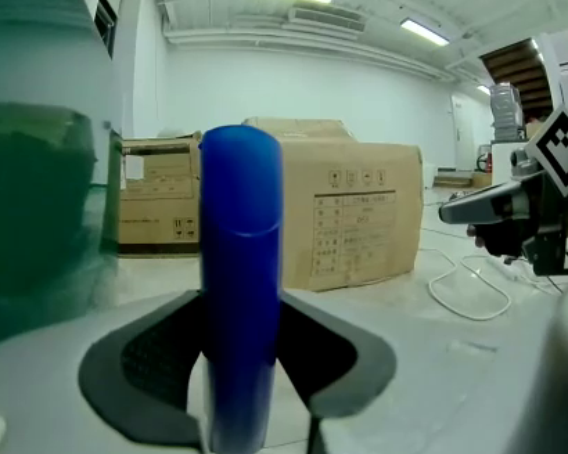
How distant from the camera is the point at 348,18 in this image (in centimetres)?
220.7

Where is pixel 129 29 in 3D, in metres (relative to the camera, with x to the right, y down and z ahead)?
(-1.273, -1.727, 1.004)

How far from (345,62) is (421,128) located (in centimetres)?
214.3

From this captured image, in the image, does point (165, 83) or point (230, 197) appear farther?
point (165, 83)

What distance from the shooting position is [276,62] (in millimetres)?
2767

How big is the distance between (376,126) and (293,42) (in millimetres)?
2079

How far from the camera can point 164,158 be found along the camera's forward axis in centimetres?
69.2

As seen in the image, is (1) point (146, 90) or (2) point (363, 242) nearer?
(2) point (363, 242)

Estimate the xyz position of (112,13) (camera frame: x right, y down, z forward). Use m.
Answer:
(-1.362, -1.816, 0.817)

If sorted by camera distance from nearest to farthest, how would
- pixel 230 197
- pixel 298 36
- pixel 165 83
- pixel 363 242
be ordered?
pixel 230 197, pixel 363 242, pixel 165 83, pixel 298 36

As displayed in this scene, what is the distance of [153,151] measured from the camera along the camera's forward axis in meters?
0.670

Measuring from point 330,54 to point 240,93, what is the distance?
1.815 metres

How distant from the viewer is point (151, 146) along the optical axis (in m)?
0.667

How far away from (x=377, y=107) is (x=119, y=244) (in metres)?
4.358

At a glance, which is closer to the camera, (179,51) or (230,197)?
(230,197)

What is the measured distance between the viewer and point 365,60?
3.197 m

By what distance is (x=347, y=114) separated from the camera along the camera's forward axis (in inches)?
131.51

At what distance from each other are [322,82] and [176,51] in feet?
8.026

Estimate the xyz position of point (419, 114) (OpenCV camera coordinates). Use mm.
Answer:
(2972, -2202, 3871)

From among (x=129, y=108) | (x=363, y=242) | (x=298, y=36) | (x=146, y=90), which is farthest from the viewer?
(x=298, y=36)

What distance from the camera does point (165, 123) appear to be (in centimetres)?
219.1

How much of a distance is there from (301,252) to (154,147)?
66.5 centimetres

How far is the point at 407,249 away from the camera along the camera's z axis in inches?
28.13
